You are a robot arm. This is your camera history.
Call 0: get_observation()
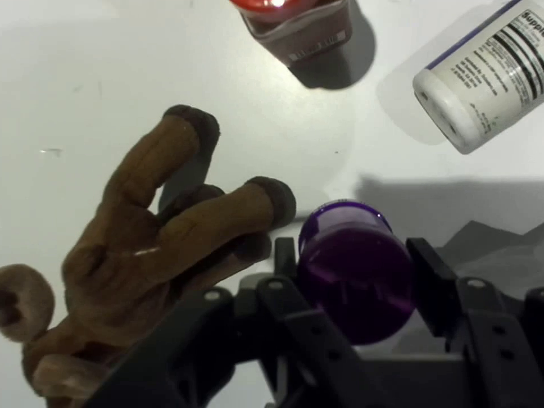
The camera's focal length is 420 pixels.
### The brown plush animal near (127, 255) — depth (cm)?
Approx. 19.9 cm.

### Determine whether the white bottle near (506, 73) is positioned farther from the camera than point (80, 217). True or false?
False.

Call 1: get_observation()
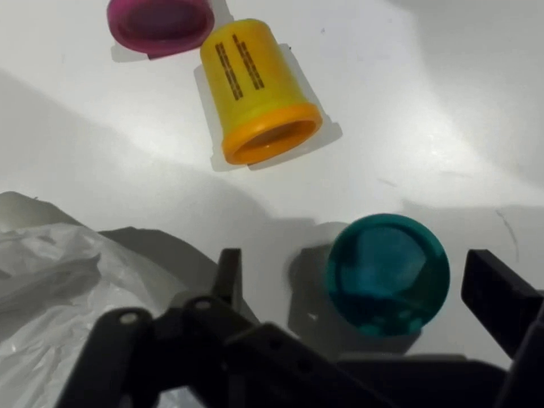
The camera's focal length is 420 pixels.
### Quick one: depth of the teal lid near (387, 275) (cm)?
Approx. 17.6 cm.

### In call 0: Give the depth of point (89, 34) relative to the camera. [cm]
Approx. 27.2 cm.

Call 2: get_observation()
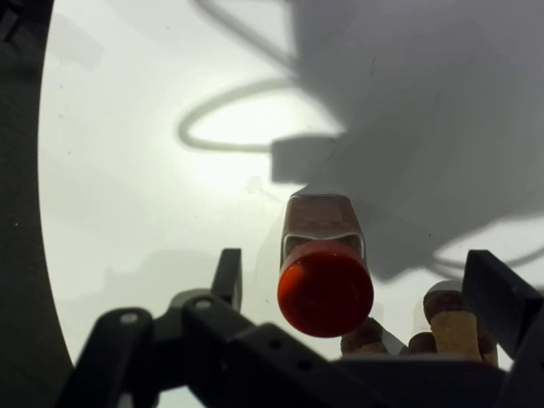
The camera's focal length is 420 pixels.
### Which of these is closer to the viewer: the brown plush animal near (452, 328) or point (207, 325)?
Point (207, 325).

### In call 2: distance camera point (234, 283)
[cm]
Approx. 12.9 cm.

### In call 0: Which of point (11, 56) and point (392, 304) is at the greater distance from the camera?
Point (11, 56).

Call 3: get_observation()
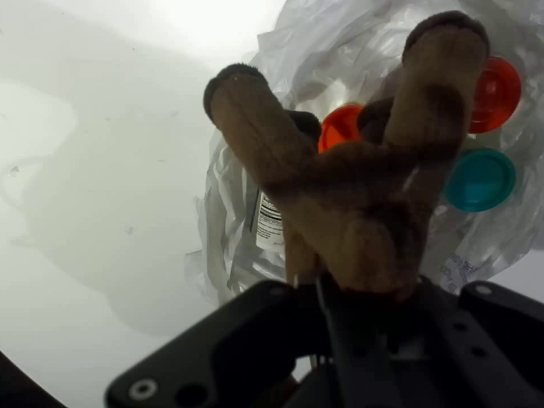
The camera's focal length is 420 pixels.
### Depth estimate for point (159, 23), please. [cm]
Approx. 35.3 cm.

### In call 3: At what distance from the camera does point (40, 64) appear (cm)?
Approx. 38.6 cm.

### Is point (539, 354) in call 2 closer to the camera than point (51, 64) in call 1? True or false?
True.

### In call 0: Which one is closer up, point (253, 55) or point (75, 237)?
Point (253, 55).

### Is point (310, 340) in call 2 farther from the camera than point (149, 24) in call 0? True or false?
True.

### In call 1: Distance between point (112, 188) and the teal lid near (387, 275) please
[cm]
Approx. 15.6 cm.

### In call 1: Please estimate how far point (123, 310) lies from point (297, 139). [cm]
Approx. 12.5 cm.

